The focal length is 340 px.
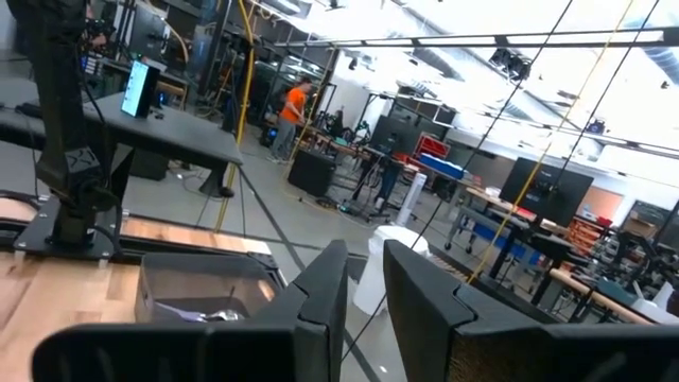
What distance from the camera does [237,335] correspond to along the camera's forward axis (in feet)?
0.113

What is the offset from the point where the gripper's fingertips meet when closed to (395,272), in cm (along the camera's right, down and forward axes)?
(0.6, 0.4, -1.3)

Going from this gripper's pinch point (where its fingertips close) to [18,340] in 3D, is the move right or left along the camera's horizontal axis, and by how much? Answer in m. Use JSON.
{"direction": "left", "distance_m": 0.379}

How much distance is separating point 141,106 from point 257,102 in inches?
181.73

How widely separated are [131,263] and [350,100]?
4.901 meters

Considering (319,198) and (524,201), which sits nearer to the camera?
(524,201)

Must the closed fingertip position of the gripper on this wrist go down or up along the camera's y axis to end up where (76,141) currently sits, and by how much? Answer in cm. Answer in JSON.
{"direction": "up", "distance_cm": 9.5}

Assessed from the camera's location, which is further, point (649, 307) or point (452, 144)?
point (452, 144)

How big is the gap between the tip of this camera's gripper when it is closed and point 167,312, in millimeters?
416

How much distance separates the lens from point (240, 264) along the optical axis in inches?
24.81

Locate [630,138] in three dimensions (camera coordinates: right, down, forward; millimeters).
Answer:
(3392, -633, 3930)

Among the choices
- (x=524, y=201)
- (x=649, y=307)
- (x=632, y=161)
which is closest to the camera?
(x=649, y=307)

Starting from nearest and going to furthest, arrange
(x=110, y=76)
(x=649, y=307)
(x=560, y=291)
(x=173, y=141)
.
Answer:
(x=173, y=141) → (x=649, y=307) → (x=560, y=291) → (x=110, y=76)

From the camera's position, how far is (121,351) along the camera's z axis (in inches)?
1.37

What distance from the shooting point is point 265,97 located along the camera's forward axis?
5432mm

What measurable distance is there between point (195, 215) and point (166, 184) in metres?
0.687

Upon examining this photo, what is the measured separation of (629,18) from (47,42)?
3118 mm

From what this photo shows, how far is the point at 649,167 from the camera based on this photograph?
12.685 ft

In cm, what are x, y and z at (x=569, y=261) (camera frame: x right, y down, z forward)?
(175.3, 51.3, 257.2)

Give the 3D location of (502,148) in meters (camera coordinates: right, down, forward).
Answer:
(2.263, -0.619, 4.680)

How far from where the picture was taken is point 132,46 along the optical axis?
3.274 m

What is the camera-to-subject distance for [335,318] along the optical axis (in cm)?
7.1

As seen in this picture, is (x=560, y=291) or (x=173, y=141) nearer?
(x=173, y=141)

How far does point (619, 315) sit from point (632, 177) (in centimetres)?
293.8

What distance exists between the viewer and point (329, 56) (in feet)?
16.835

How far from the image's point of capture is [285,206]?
4094mm

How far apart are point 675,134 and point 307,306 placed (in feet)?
16.326
